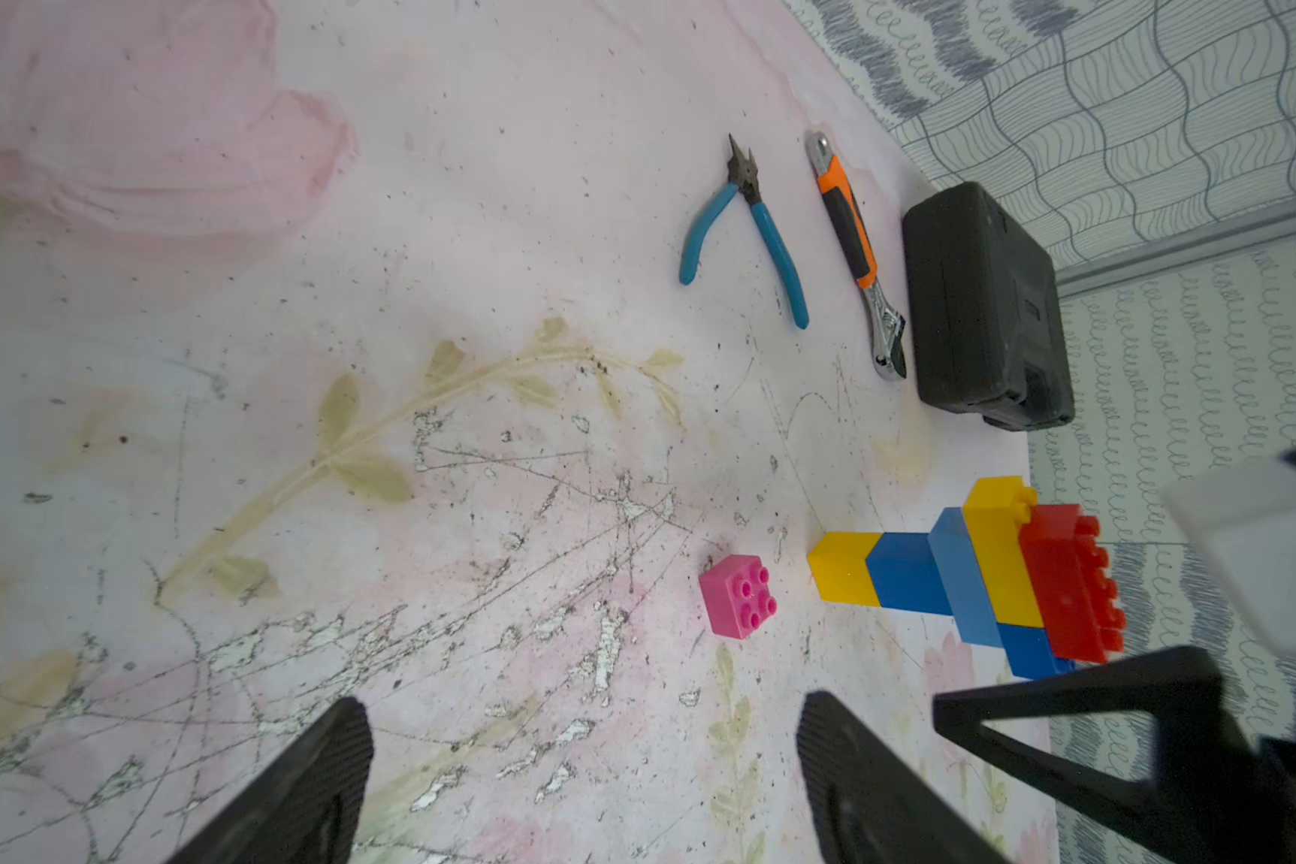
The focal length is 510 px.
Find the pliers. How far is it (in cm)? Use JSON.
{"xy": [777, 253], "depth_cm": 35.4}
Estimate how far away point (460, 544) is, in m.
0.204
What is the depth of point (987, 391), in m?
0.430
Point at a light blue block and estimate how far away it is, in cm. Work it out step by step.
Pixel: (968, 577)
Edges: (941, 513), (982, 645)
Span in the image = √((982 - 941)² + (645 - 513)²) = 138 px
Real span ≈ 7.1 cm
Distance from the camera = focal length · real span / span in the image = 510 · 7.1 / 138 = 26.2 cm
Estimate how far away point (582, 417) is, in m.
0.246
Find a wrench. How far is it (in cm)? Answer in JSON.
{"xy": [856, 250], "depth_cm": 41.4}
